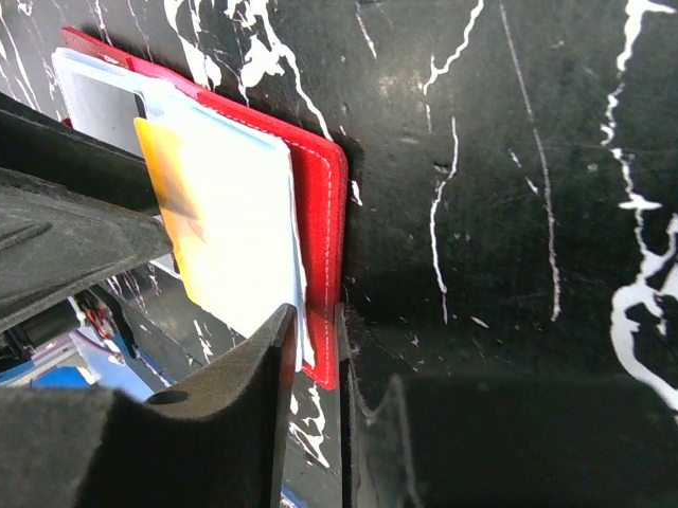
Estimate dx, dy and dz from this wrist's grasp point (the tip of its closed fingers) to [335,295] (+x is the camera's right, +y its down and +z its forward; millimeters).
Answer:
(7, -6, -4)

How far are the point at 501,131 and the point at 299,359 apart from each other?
0.116 meters

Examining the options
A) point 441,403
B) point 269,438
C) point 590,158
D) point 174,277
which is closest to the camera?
point 441,403

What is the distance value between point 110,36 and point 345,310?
14.1 centimetres

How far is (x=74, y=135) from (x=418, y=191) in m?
0.127

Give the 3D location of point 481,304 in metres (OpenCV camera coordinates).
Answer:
(0.034, 0.012, 0.111)

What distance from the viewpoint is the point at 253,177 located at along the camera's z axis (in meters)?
0.132

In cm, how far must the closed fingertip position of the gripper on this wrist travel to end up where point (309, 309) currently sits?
0.6

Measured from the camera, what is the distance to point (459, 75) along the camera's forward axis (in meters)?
0.088

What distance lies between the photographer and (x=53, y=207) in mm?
133

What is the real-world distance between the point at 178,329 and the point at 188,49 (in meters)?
0.197

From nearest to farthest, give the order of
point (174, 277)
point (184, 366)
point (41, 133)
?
point (41, 133) → point (174, 277) → point (184, 366)

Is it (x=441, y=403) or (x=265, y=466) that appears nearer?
(x=441, y=403)

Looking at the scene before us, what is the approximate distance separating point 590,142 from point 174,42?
0.129 meters

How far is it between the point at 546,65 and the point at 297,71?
0.062 m

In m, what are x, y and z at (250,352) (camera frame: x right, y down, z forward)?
(-0.019, 0.021, 0.098)

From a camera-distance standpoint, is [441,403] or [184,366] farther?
[184,366]

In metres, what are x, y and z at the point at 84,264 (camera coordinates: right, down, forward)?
(-0.082, 0.003, 0.146)

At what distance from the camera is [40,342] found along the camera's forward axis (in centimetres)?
42.8

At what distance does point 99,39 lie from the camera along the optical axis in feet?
0.602

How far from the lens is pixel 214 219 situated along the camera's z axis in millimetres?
156

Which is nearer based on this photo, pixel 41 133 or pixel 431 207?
pixel 431 207

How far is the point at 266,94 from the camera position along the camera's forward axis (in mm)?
129

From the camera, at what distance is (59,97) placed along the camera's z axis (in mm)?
245

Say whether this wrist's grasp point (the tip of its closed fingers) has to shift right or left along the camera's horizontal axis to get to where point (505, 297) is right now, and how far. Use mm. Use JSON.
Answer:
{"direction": "right", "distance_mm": 46}

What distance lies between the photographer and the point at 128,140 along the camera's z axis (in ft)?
0.620

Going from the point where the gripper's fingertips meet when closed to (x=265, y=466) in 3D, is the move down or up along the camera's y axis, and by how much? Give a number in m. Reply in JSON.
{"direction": "down", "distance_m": 0.026}
